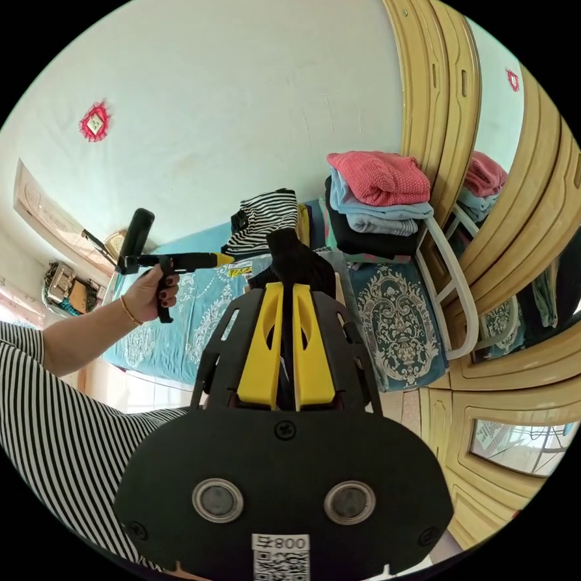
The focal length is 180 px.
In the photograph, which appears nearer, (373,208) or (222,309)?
(373,208)

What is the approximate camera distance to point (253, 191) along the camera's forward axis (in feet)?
3.260

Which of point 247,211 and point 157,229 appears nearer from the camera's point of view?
point 247,211

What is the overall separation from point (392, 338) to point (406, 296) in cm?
18.3

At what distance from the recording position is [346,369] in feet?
0.224

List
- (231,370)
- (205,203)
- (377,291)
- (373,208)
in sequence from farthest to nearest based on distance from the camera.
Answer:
(205,203) → (377,291) → (373,208) → (231,370)

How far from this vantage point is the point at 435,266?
0.611 m

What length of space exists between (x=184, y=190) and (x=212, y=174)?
0.231 meters

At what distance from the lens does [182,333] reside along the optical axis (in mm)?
869

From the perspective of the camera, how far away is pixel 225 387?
0.197ft

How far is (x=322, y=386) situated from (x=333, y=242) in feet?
2.010

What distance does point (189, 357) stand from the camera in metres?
0.792

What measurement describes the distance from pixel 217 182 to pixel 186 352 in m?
0.960

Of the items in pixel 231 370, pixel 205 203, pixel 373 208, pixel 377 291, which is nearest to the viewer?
pixel 231 370

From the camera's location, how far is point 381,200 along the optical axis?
1.534ft

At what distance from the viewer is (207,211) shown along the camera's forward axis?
3.629 ft

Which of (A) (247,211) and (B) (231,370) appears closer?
(B) (231,370)

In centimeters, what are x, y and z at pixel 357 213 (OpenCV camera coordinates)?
(20.8, -23.8, 51.6)

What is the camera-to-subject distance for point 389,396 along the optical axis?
0.844m

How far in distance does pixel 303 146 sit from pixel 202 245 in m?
0.896

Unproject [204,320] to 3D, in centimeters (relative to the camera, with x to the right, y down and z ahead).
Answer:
(-44.6, 15.8, 88.2)

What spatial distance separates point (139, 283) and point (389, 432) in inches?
13.68

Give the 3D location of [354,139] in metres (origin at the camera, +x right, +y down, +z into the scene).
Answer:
(0.321, -0.740, 0.686)
